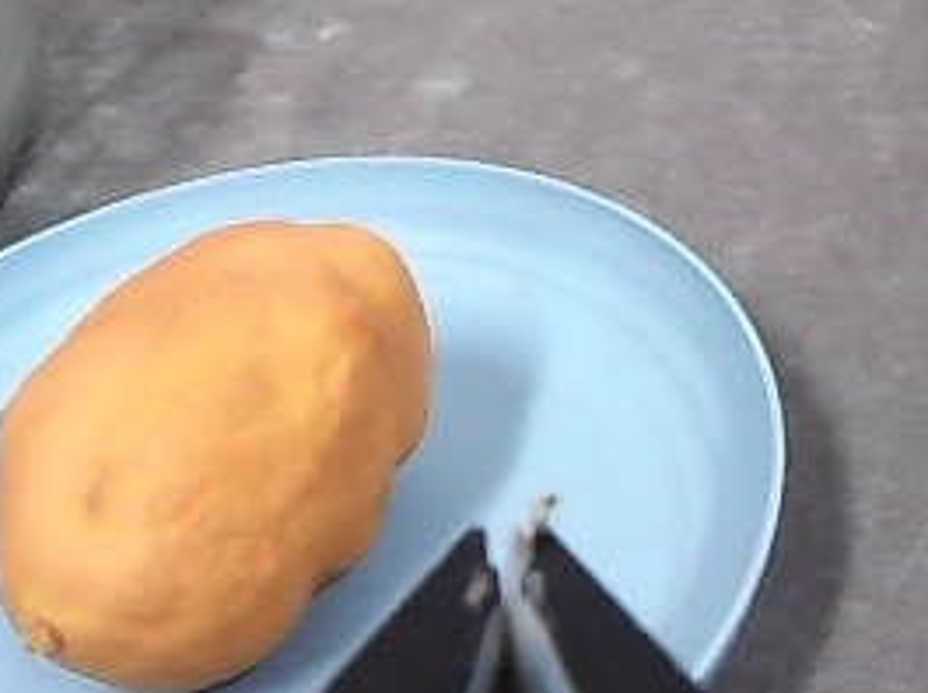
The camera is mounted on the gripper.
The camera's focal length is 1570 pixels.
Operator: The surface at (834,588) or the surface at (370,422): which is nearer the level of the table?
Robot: the surface at (834,588)
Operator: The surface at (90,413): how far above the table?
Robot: 5.4 centimeters
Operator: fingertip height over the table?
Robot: 11.3 centimeters
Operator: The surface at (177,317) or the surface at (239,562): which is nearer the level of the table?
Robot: the surface at (239,562)
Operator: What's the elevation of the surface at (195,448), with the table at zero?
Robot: 5.0 centimeters
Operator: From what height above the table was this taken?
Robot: 21.2 centimeters
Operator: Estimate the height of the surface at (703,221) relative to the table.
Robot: 0.0 centimeters
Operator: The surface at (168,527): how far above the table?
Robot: 4.3 centimeters
